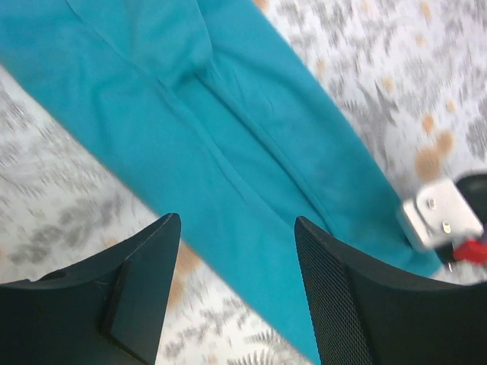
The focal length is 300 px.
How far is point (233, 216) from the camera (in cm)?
30.8
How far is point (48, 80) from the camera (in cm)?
26.3
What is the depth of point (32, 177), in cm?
26.4
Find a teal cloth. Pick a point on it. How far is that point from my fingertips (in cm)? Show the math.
Where the fingertips would meet: at (234, 221), depth ≈ 14.9 cm
Teal cloth: at (185, 94), depth ≈ 29.4 cm
Ahead = object depth - fingertip depth = 29.4 - 14.9 = 14.5 cm
Right of the fingertips ≈ -5.0 cm
Down from the fingertips ≈ -10.7 cm
Total distance = sqrt(ahead^2 + right^2 + down^2) = sqrt(14.5^2 + (-5.0)^2 + (-10.7)^2) = 18.7 cm
